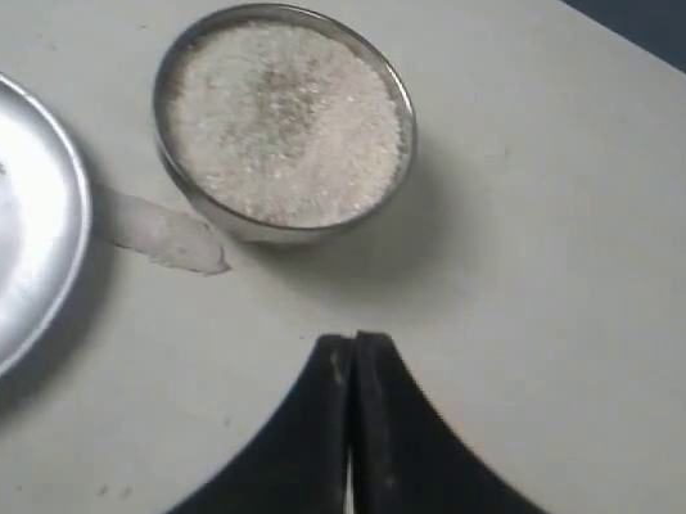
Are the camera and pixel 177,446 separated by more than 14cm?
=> Yes.
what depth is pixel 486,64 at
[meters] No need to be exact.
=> Approx. 0.47m.
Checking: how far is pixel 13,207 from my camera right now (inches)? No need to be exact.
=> Approx. 13in.
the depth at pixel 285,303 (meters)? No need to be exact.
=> Approx. 0.35m.
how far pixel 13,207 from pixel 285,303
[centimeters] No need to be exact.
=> Approx. 15cm.
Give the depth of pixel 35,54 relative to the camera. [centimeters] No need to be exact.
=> Approx. 36cm.
